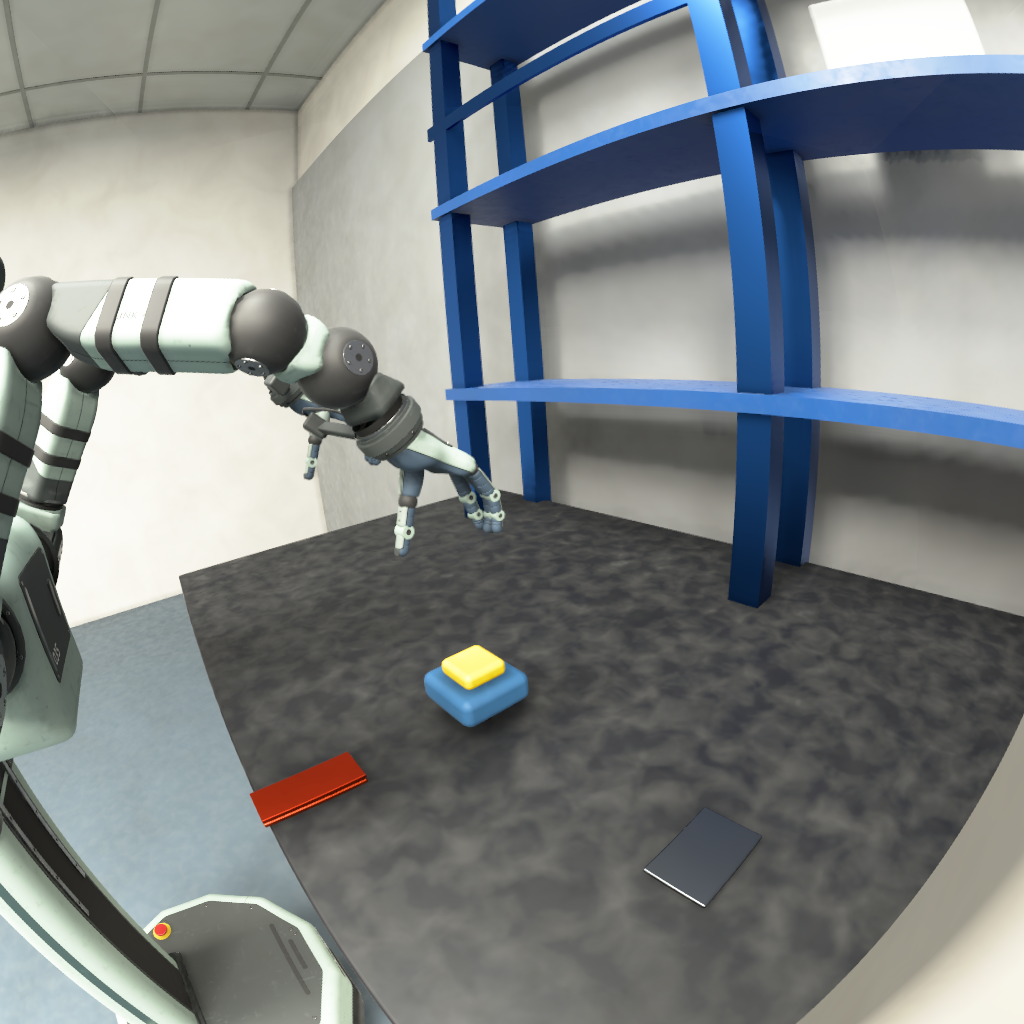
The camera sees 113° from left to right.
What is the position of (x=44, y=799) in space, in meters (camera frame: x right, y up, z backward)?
(-1.771, -1.089, -1.161)

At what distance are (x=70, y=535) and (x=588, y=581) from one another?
3.329 meters

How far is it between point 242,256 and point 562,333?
2.707 m

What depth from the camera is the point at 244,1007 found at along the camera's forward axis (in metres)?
0.545

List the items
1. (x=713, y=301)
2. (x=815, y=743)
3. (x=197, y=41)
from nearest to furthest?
(x=815, y=743), (x=713, y=301), (x=197, y=41)

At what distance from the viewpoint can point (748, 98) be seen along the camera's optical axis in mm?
550

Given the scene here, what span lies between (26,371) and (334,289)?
276.0cm

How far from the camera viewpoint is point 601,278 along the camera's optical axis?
51.97 inches

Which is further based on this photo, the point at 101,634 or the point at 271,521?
the point at 271,521

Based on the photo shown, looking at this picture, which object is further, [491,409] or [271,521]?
[271,521]

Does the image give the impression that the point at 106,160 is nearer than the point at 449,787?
No

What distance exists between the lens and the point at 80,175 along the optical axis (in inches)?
77.85

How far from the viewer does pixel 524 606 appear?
0.906 metres

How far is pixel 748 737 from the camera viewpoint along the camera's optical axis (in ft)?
1.711

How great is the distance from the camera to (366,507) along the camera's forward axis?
2.978 m

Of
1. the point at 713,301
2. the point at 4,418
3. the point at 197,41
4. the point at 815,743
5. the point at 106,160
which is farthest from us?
the point at 106,160

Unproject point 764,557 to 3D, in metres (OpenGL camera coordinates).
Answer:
(0.418, -0.075, -0.784)

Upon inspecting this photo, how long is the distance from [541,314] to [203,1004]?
196.3 centimetres

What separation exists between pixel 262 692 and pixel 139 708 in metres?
1.841

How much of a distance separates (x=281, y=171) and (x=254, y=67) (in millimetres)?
868

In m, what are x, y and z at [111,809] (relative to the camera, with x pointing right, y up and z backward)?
(-1.407, -1.045, -1.214)

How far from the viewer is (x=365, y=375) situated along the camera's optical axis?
39.2cm

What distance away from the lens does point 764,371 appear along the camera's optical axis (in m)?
0.702
